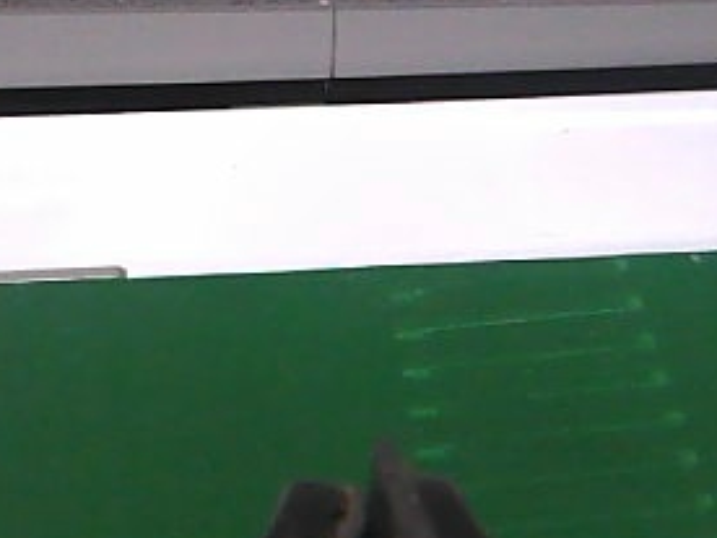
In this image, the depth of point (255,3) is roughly 53.9 centimeters.
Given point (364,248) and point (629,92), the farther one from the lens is point (629,92).
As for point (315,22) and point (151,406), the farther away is point (315,22).
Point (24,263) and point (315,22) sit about 16.3 centimeters from each other.
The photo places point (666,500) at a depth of 35.8 centimeters.
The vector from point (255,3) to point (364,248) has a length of 11.4 centimeters.
